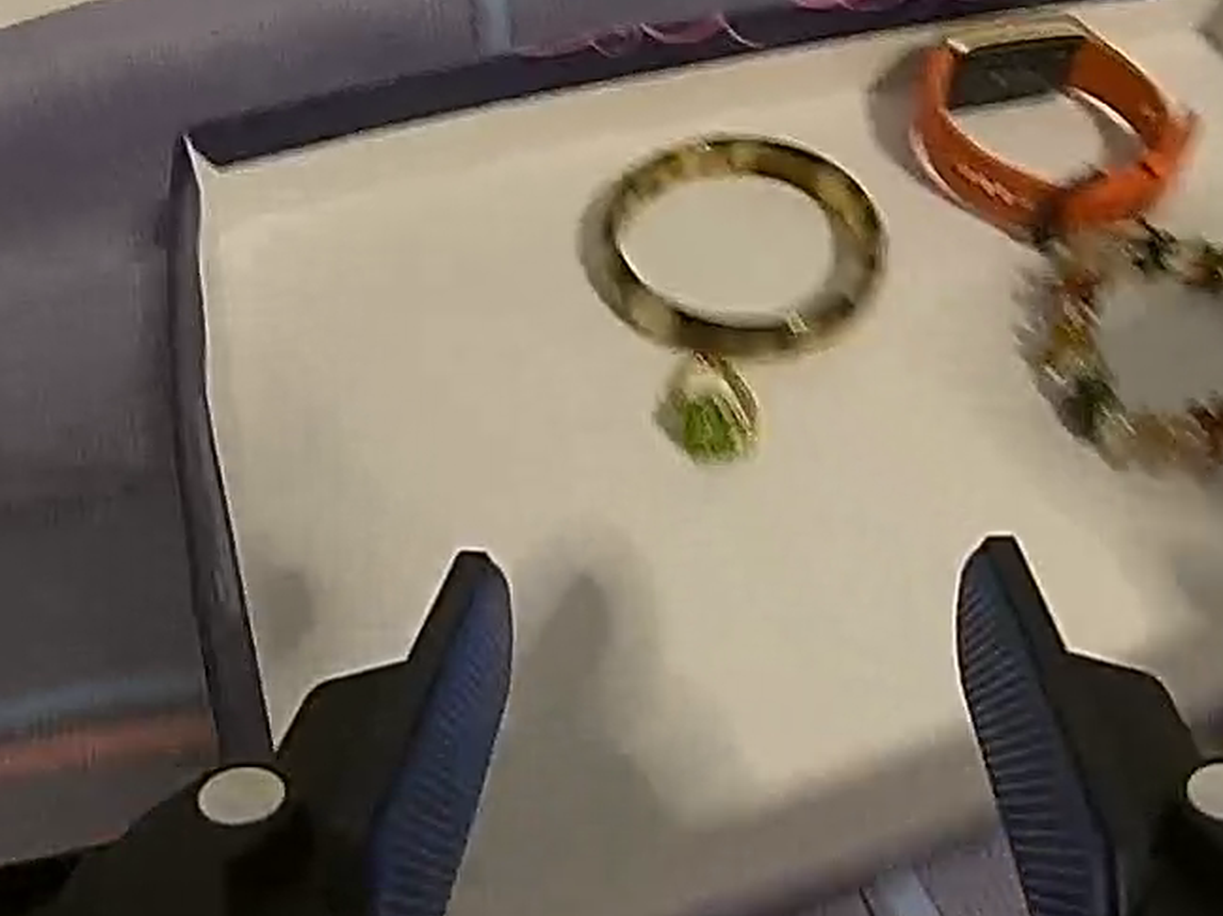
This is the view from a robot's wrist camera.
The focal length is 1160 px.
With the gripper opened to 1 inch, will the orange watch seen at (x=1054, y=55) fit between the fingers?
No.
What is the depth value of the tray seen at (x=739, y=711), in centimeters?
Estimated at 18.5 centimeters.
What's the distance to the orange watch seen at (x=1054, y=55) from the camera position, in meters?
Close to 0.292 meters.
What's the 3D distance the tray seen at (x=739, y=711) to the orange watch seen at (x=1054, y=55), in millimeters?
Somewhere around 190 millimeters.
